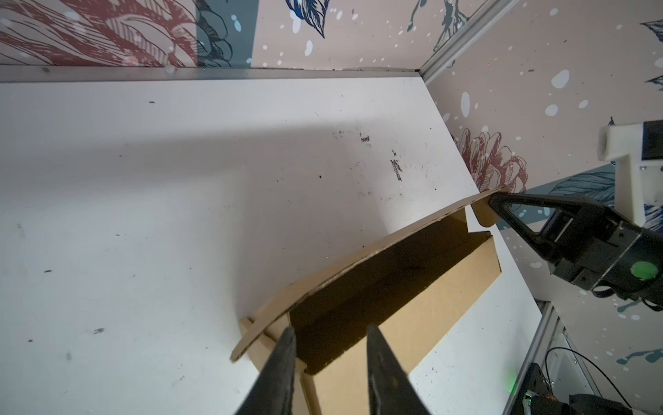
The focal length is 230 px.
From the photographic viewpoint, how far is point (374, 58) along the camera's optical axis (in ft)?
1.922

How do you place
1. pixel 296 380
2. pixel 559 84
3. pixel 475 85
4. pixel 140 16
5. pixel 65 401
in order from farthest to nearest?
pixel 475 85, pixel 559 84, pixel 140 16, pixel 65 401, pixel 296 380

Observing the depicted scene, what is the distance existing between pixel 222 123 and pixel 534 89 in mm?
704

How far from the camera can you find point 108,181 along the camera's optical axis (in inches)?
10.14

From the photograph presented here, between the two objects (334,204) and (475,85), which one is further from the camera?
(475,85)

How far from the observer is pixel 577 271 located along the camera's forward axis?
0.716 feet

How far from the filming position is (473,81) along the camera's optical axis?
659 millimetres

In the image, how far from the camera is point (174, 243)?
27.0cm

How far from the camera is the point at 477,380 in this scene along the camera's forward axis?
435 mm

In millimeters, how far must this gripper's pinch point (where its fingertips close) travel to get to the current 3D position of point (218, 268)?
234

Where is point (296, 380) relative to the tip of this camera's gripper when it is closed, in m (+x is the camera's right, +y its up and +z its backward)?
(-0.023, -0.064, -0.066)

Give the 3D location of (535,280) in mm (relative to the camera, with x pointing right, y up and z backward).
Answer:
(599, -214, -679)

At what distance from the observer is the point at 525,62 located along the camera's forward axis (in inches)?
22.17

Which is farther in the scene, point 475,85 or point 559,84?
point 475,85

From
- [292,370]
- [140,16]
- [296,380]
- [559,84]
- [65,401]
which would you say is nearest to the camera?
[292,370]

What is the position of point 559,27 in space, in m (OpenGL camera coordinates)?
(0.499, 0.354, -0.505)

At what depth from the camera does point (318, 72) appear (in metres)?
0.497

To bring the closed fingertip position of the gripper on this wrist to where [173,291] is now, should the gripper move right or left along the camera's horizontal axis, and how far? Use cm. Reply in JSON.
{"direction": "left", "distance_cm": 17.2}

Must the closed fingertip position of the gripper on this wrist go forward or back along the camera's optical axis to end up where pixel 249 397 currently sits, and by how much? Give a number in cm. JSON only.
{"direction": "back", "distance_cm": 3.2}

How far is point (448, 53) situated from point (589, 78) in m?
0.318

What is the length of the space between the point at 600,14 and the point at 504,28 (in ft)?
0.540

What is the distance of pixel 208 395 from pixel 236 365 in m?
0.034

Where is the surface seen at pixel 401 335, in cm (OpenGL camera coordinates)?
(5.8, -10.1, -18.9)

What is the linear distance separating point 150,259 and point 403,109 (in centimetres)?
58.0

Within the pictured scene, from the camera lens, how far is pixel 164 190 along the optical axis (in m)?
0.281

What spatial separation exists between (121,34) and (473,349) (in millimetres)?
733
